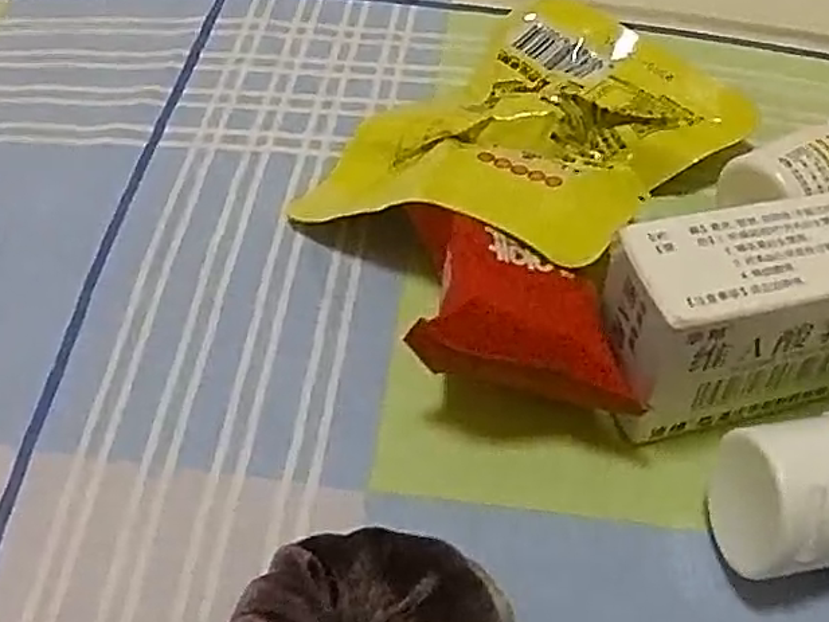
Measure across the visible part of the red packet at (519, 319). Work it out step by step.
Real size ≈ 2.5 cm
Endpoints: (503, 384), (536, 258)
Size in the image = √((536 - 503)² + (384 - 258)²) = 130 px
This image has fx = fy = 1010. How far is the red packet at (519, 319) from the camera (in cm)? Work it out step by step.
Depth = focal length · real size / size in the image = 1010 · 2.5 / 130 = 19.4 cm
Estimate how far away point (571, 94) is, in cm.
22.4
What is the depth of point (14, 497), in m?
0.193
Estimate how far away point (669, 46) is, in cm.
27.1
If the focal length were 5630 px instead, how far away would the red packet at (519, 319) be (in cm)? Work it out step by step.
Depth = focal length · real size / size in the image = 5630 · 2.5 / 130 = 108.3 cm
